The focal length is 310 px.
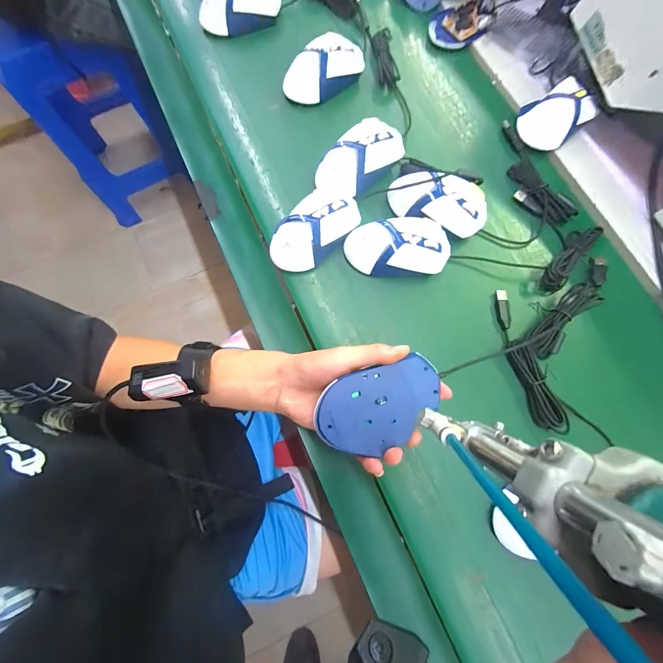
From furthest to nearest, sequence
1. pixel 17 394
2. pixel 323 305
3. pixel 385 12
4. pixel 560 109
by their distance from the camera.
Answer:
pixel 385 12 > pixel 560 109 > pixel 323 305 > pixel 17 394

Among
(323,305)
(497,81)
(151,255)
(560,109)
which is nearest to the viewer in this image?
(323,305)

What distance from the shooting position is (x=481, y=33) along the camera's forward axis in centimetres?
49.4

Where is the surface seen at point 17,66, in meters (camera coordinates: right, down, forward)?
(-0.828, -0.700, 0.824)

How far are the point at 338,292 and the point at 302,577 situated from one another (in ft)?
1.42

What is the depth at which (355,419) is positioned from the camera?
0.27 meters

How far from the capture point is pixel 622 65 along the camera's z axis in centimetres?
39.1

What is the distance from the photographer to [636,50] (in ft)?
1.24

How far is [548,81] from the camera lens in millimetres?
478

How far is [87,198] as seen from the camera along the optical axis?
1.35 m

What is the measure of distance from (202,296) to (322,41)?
37.45 inches

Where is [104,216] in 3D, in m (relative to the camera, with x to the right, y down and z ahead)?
(-0.967, -0.492, 1.330)

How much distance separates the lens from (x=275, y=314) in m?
0.41

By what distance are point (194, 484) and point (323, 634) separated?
27.7 centimetres

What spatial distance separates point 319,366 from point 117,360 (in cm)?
21.7

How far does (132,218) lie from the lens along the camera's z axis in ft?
4.28

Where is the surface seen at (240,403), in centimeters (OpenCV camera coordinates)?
(-9.3, 7.4, 31.8)

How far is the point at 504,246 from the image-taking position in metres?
0.41

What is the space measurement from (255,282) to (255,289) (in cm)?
1.0

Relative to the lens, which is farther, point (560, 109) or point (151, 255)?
point (151, 255)

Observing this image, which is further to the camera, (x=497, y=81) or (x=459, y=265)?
(x=497, y=81)

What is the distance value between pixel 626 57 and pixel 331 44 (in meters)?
0.37
